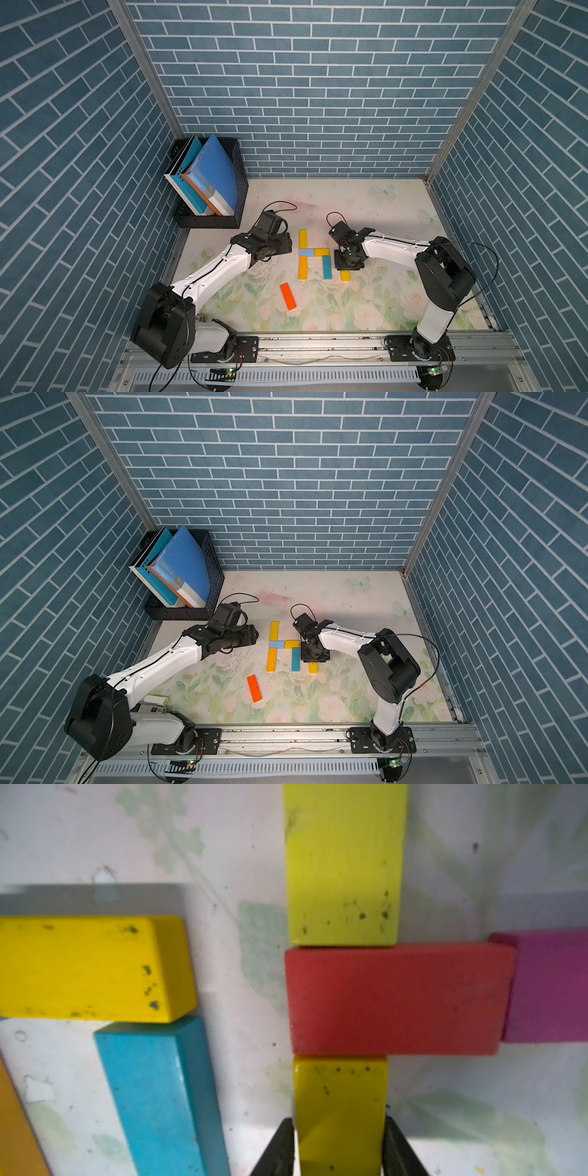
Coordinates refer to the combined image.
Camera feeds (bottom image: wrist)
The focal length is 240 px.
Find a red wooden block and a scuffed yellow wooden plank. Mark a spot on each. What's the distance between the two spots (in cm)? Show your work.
Red wooden block: at (396, 1001), depth ≈ 6.7 cm
Scuffed yellow wooden plank: at (339, 1093), depth ≈ 7.6 cm
Offset across the image ≈ 3.2 cm
Depth offset = 7.6 - 6.7 = 0.9 cm
Total distance = √(offset across the image² + depth offset²) = √(3.2² + 0.9²) = 3.3 cm
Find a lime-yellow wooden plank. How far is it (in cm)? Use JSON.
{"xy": [343, 854], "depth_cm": 5.8}
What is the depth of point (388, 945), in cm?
6.4
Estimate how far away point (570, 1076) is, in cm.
8.5
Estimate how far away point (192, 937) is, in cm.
8.1
